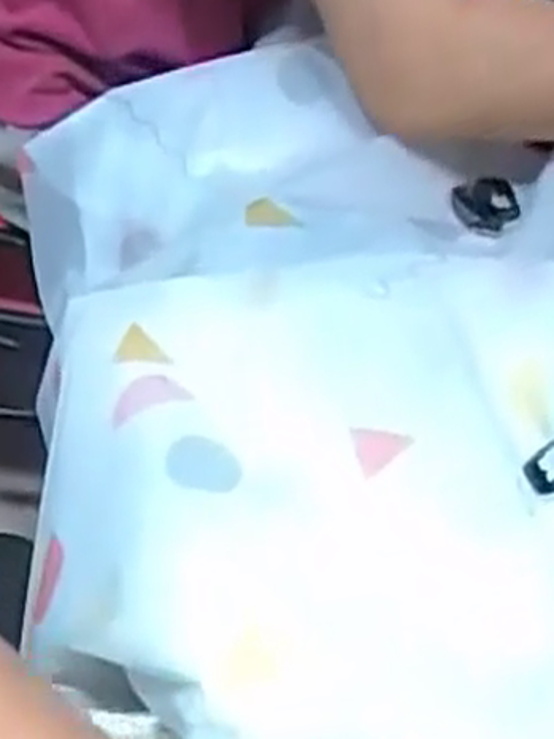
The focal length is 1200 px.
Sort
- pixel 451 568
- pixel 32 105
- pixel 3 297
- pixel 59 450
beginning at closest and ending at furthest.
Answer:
pixel 451 568
pixel 59 450
pixel 32 105
pixel 3 297

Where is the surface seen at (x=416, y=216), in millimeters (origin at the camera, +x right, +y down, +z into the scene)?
(75, -83, 656)

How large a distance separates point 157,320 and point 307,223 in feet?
0.386

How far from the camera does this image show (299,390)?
0.504 meters

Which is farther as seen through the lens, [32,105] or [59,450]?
[32,105]

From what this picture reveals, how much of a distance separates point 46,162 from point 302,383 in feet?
0.844

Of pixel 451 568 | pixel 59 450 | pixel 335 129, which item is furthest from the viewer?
pixel 335 129

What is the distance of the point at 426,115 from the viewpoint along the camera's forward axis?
689 mm

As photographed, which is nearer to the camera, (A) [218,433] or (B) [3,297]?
(A) [218,433]

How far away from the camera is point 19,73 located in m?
0.835

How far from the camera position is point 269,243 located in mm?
620

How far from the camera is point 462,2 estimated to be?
632 mm

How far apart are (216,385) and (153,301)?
67 millimetres

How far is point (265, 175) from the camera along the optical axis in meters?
0.675

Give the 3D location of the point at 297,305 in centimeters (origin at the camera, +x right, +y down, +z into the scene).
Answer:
(0.9, -2.9, 53.8)

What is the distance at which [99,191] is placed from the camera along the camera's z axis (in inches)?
27.06

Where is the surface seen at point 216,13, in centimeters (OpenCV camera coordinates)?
(-4.2, -24.8, 83.3)

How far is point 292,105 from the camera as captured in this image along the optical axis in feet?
2.232

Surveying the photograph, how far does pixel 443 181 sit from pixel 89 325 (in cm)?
23.2

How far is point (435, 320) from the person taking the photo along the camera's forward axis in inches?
20.47

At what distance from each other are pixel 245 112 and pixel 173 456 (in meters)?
0.267

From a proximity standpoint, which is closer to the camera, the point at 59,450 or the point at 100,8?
the point at 59,450

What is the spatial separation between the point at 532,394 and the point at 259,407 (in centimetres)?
11.8
